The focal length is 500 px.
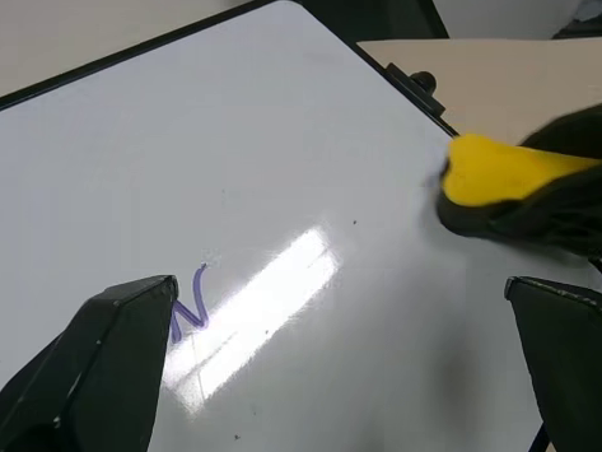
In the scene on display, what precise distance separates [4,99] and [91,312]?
0.418ft

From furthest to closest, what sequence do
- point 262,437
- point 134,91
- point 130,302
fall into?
point 134,91, point 262,437, point 130,302

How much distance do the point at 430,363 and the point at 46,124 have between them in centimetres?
14.8

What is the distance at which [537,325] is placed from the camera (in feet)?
0.305

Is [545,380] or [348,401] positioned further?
[348,401]

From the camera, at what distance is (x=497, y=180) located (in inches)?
7.01

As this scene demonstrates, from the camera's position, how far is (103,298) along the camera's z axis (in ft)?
0.256

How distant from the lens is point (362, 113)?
21.8 cm

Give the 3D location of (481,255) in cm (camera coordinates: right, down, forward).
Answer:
(7.0, 1.1, 19.3)

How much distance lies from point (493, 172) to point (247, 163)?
89 mm

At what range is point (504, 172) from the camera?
0.589 feet

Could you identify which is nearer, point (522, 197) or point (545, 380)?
point (545, 380)

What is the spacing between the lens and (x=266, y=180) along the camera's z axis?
7.21 inches

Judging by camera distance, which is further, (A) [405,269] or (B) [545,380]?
(A) [405,269]

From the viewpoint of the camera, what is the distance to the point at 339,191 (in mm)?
190

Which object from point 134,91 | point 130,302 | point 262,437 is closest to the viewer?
point 130,302

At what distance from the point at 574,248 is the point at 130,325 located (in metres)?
0.152

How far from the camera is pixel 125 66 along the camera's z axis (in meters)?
0.193

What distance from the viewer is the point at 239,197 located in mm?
175

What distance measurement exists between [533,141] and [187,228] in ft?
0.434

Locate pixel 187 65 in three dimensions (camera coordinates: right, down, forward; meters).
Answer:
(-0.045, -0.064, 0.204)

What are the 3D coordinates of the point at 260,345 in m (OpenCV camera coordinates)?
(-0.012, 0.035, 0.145)

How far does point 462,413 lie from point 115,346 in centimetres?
11.4
